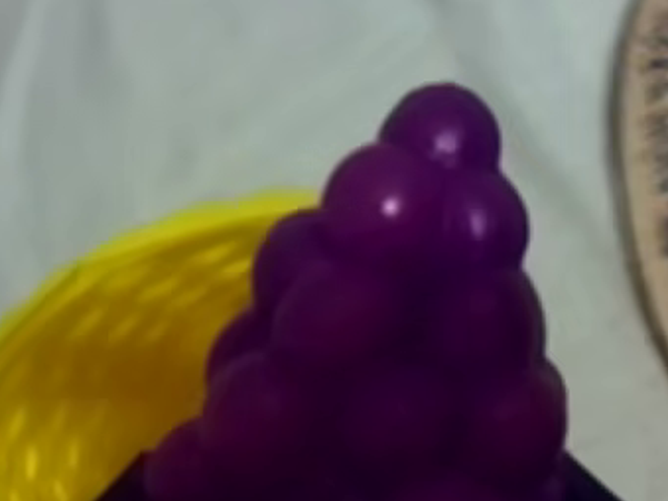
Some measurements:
<question>Say which is more distant from the camera: pixel (x=180, y=32) or pixel (x=580, y=89).</question>
<answer>Pixel (x=180, y=32)</answer>
<question>camera to pixel (x=600, y=322) distance pls</question>
<answer>Roughly 293 mm</answer>
<question>please estimate depth for pixel (x=8, y=377)</question>
<answer>Roughly 242 mm</answer>
<question>Compute the depth of pixel (x=113, y=107) in camera coordinates.</question>
<answer>Roughly 356 mm</answer>
<question>please estimate depth for pixel (x=186, y=58)</question>
<answer>Roughly 348 mm</answer>
